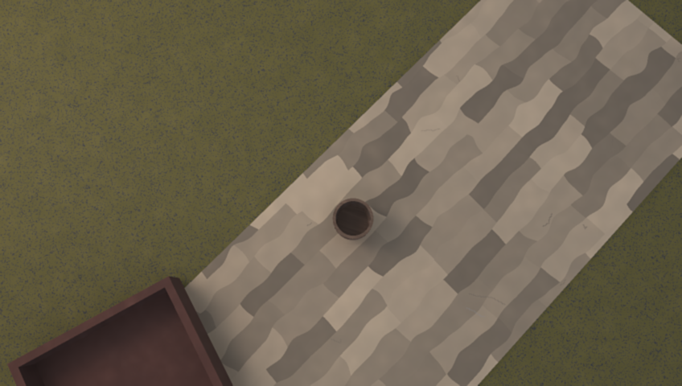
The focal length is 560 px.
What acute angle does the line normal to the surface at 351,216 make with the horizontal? 90 deg
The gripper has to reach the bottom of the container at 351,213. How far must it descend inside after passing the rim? 1.8 cm
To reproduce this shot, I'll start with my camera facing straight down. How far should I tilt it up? 11 deg
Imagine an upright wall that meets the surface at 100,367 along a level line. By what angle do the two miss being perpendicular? 0 deg
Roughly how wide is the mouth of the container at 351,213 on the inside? 2.6 cm
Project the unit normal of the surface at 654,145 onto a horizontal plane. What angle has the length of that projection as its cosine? 90 deg
